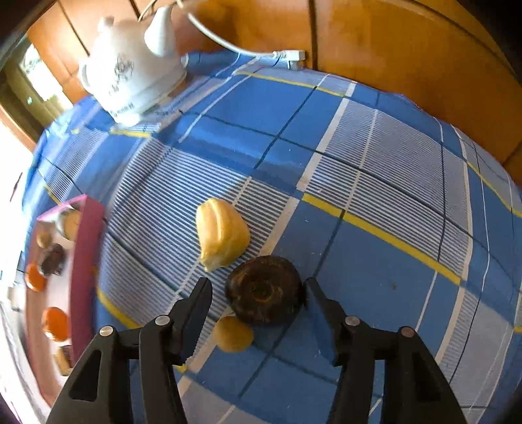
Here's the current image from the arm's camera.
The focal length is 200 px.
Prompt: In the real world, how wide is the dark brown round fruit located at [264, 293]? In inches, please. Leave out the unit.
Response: 1.7

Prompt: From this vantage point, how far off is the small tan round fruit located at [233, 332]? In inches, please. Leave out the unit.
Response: 4.1

